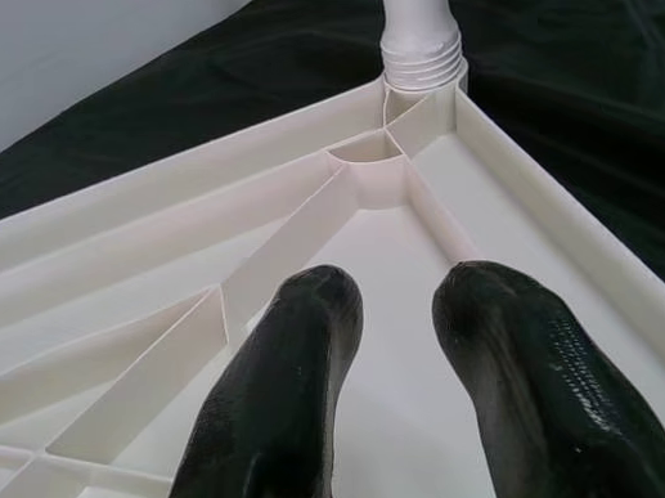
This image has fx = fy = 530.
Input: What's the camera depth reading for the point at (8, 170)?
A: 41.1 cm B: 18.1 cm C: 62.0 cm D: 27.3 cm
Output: A
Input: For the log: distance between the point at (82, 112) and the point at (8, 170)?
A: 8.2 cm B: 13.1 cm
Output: A
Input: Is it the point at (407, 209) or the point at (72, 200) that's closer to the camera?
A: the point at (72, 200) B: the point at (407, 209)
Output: B
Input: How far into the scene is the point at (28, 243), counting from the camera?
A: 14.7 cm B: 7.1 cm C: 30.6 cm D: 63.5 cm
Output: C
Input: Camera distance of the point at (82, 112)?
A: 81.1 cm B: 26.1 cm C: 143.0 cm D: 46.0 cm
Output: D
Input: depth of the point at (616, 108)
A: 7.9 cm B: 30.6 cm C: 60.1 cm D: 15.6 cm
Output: B
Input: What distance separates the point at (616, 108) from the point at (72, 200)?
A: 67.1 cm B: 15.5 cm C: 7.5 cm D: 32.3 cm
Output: D
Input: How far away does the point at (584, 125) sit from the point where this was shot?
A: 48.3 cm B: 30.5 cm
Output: B
